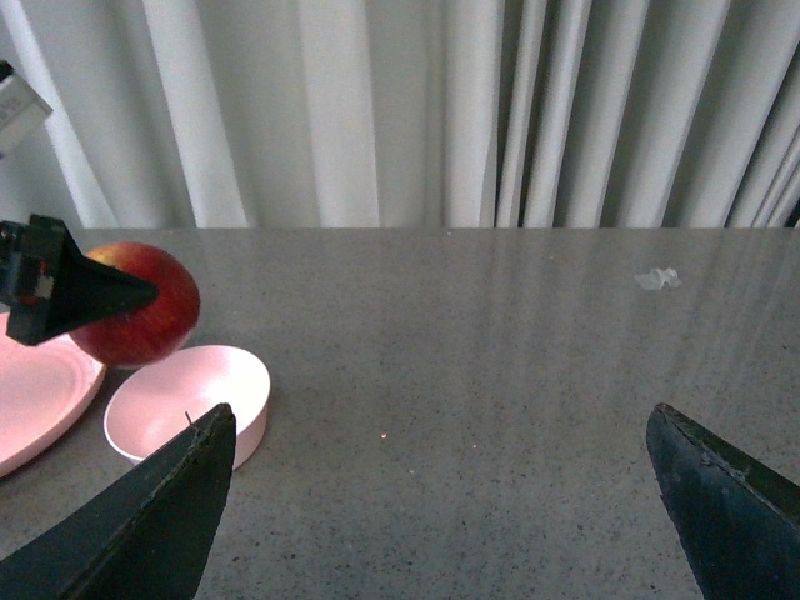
- Which way is the bowl at (168, 394), left or right of the gripper jaws?
- Left.
- In the direction the gripper is pointing, how far off is the bowl at (168, 394)?
- 24.5 centimeters.
- Please estimate how far the apple at (129, 340) lies ahead of the gripper tips along its pointing axis.
- 18.9 centimeters.
- Should the jaws be shifted right to match up with the apple at (129, 340)? True or false?
- False.
